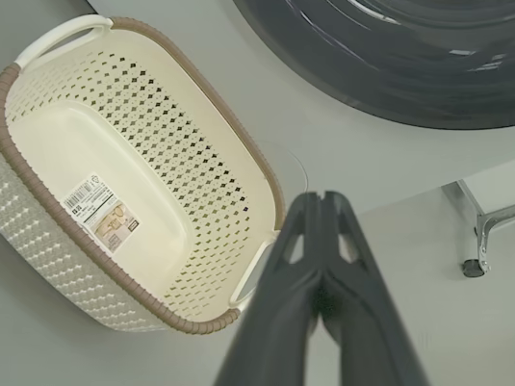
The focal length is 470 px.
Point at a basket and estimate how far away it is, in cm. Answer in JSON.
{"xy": [122, 185], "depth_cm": 53.4}
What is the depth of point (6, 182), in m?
0.34
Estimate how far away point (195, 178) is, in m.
0.56
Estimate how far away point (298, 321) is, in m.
0.07
